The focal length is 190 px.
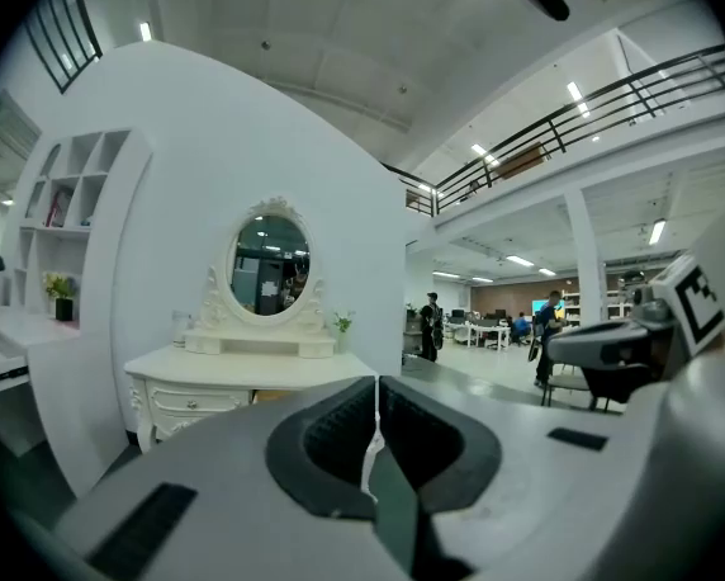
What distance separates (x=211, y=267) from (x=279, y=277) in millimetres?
371

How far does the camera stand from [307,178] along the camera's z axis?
109.7cm

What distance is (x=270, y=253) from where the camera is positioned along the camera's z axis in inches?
40.03

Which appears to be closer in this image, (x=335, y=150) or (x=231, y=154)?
(x=231, y=154)

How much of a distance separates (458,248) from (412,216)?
1.362 m

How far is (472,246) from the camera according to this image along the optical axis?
12.363 feet

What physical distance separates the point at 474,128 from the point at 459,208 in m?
2.914

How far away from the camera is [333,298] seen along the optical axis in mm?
1129

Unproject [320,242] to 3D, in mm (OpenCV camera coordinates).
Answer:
(-257, -284, 1111)

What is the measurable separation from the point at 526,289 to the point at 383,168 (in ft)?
20.627

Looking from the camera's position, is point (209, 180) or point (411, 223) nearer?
point (209, 180)

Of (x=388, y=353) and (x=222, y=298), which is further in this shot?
(x=388, y=353)

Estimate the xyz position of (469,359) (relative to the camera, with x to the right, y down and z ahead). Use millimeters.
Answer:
(2286, 1519, 3646)

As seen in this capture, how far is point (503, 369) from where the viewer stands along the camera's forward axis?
9.347 ft

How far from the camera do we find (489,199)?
2315 millimetres

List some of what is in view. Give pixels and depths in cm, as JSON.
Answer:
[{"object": "table", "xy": [238, 367], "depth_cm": 67.1}, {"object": "open hall", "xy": [429, 324], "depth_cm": 367.8}]

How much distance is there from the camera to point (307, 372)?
0.722 metres

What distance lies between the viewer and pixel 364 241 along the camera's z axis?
48.57 inches
